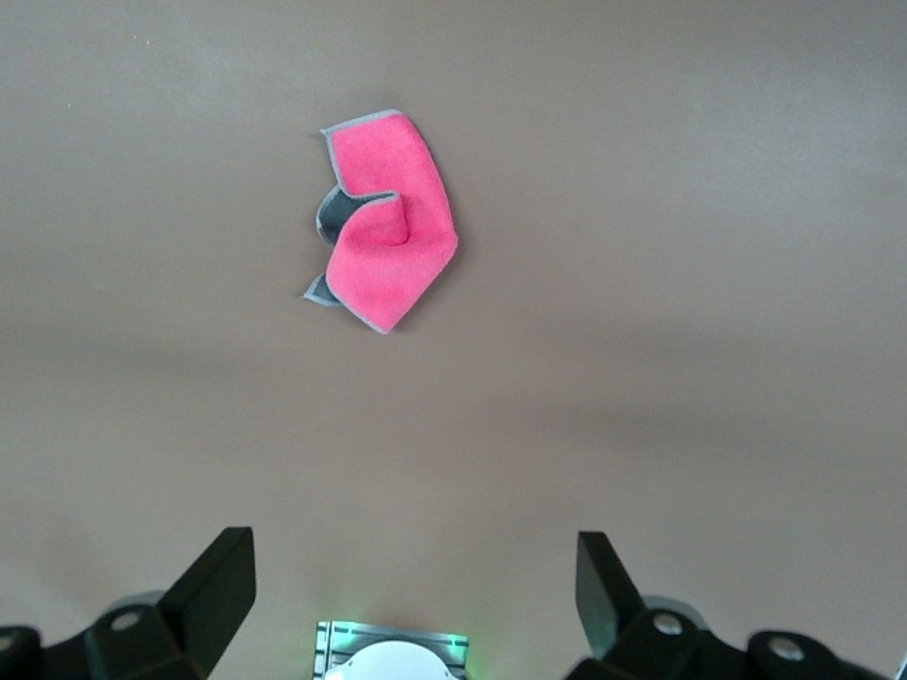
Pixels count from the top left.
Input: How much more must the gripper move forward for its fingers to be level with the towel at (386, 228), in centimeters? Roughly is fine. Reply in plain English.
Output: Projected onto the approach axis, the distance from the fingertips to the towel at (386, 228) comes to 39 centimeters.
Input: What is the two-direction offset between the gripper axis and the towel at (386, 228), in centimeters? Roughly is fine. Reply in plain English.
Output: Aligning the claw with the towel at (386, 228) in the gripper's own frame takes 6 centimeters left and 13 centimeters up.
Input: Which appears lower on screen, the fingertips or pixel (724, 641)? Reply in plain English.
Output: Pixel (724, 641) is lower in the 2D image.
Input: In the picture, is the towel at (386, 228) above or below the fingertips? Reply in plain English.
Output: The towel at (386, 228) appears above the fingertips in the picture.
